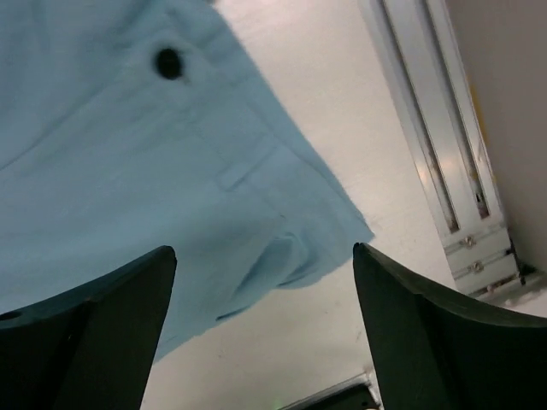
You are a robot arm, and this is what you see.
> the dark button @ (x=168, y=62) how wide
1.7 cm.
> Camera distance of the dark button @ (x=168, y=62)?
22.8 cm.
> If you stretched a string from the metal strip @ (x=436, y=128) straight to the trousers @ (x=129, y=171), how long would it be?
23.5 cm.
